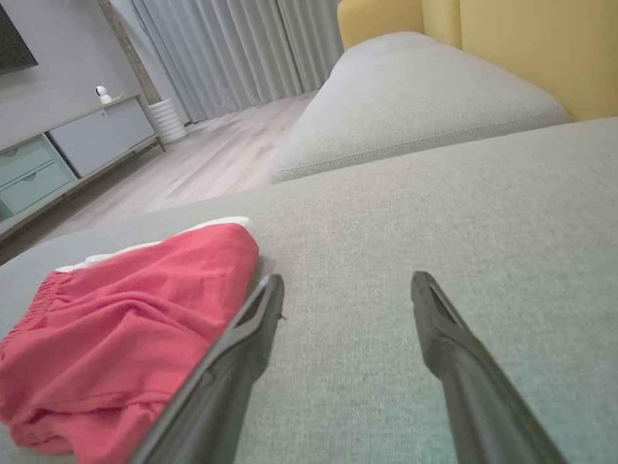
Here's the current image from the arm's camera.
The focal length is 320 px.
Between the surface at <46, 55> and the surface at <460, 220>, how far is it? 330.8cm
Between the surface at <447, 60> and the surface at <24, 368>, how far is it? 102.3cm
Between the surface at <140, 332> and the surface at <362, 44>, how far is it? 247.9cm
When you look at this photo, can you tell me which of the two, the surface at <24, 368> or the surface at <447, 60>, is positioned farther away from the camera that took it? The surface at <447, 60>
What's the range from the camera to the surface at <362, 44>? 221.5cm
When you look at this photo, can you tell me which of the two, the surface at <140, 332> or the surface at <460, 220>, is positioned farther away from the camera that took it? The surface at <460, 220>
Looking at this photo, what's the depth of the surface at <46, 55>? 251.4cm
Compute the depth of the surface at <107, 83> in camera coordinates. 296.7cm
